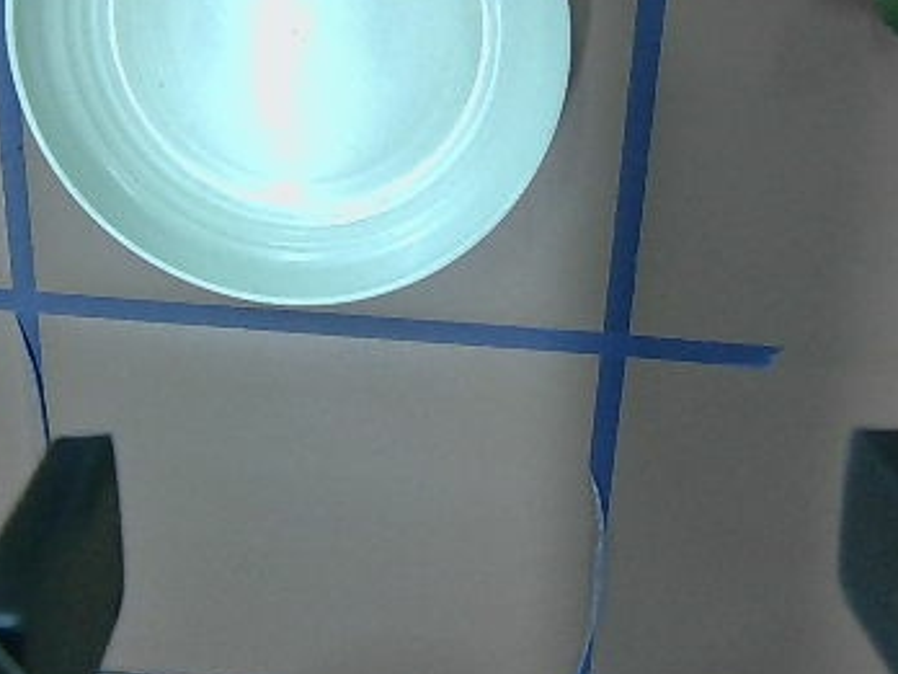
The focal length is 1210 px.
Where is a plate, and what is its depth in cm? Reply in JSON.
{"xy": [287, 27], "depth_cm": 43.4}
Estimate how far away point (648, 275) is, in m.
0.46
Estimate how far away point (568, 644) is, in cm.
52.2
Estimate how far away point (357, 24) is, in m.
0.43
